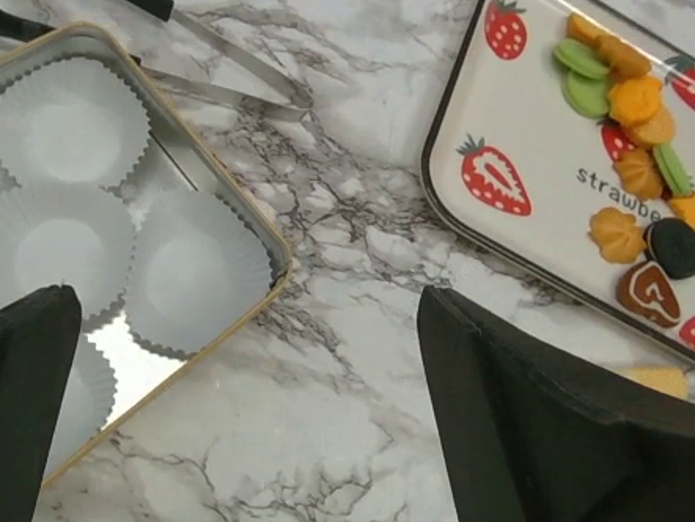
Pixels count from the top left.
- In terms of width, is the brown heart cookie at <643, 294> larger than 3in?
= No
- Is the measured width of the orange flower cookie at <617, 233> below 2in?
= Yes
- Tell me the move, in the camera's own directions (left/right, up/down, forward/back), that brings the black round cookie at <675, 247> to where the orange flower cookie at <617, 233> is. (Unit: inches) A rough figure will do. Count right and up and forward as positive.
= (-2, 0, 0)
